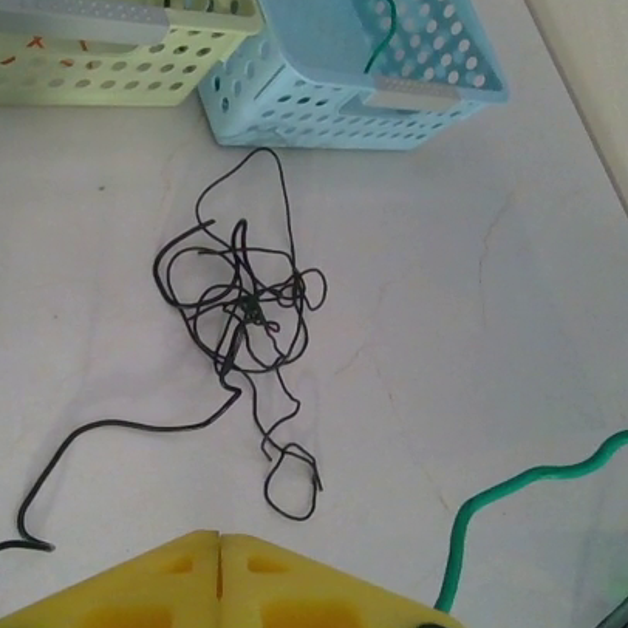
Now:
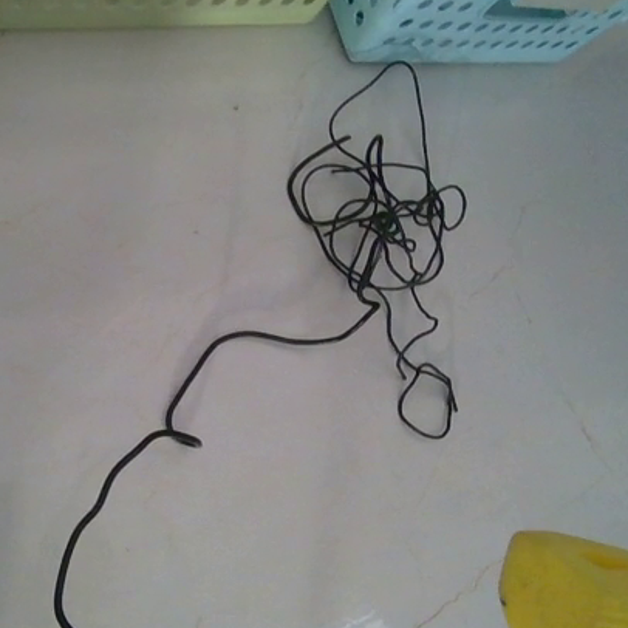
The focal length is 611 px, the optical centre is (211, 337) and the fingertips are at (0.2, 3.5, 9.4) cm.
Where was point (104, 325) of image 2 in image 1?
out of view
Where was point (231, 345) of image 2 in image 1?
[91, 435]
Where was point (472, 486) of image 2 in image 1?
[337, 566]
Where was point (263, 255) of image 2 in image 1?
[127, 340]
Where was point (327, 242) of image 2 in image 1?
[191, 325]
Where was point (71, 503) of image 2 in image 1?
out of view
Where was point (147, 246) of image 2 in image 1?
[2, 332]
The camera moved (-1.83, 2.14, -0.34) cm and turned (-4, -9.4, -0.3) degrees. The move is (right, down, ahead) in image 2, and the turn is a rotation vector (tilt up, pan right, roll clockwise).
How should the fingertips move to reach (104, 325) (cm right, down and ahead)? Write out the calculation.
In image 1: out of view, so can't triangulate
Depth by eye: about 27.3 cm
Right of the camera = (x - centre x) * depth / focal length = (104 - 211) * 27.3 / 611 = -4.8 cm
Down from the camera = (y - centre y) * depth / focal length = (325 - 337) * 27.3 / 611 = -0.5 cm
Offset = (right, down, depth) - fingertips = (-4.8, -0.5, 27.3) - (0.2, 3.5, 9.4) = (-5.0, -4.0, 17.9) cm
Is that point where the fingertips would close? no
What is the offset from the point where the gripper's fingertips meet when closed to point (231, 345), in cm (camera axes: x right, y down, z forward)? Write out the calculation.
In image 1: (91, 435)
Lens distortion: small
With the camera's turn undone = (91, 435) rotated by (4, 9.4, 0.3) degrees = (193, 390)
Disparity in y = 390 - 345 = 45 px
Pixels from centre = 390 - 337 = 53 px
Depth = (focal length * move down - pixels from centre * move ahead) / disparity = (611 * 2.14 - 53 * (-0.34)) / 45 = (1307.54 - (-18.02)) / 45 = 1325.56 / 45 = 29.5 cm
Right of the camera = (x - centre x) * depth / focal length = (231 - 211) * 29.5 / 611 = 1.0 cm
Down from the camera = (y - centre y) * depth / focal length = (345 - 337) * 29.5 / 611 = 0.4 cm
Offset = (right, down, depth) - fingertips = (1.0, 0.4, 29.5) - (0.2, 3.5, 9.4) = (0.8, -3.1, 20.1) cm
Is that point where the fingertips would close? no
